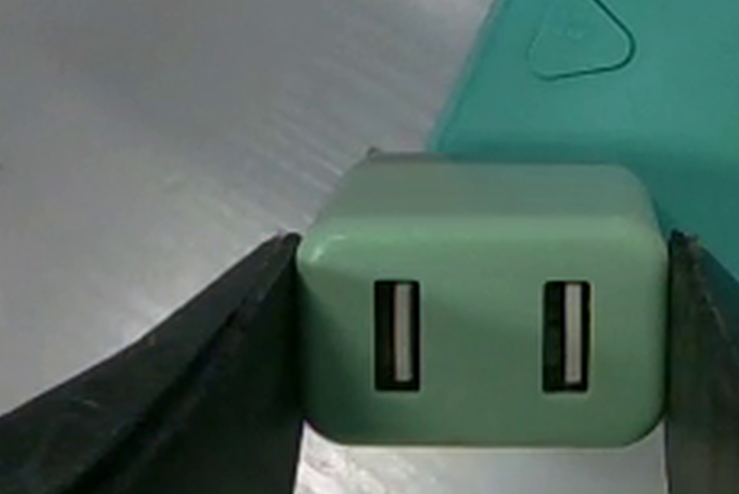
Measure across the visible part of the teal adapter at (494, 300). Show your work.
Real size ~ 3.8 cm
Edges: (304, 300), (663, 300)
Size in the image = 663 - 304 = 359 px
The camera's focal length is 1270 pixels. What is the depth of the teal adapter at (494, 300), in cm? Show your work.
Depth = focal length * real size / size in the image = 1270 * 3.8 / 359 = 13.4 cm
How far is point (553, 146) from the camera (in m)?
0.194
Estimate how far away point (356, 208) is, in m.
0.140
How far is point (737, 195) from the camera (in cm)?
19.1
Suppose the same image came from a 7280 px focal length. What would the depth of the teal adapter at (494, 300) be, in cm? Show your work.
Depth = focal length * real size / size in the image = 7280 * 3.8 / 359 = 77.1 cm
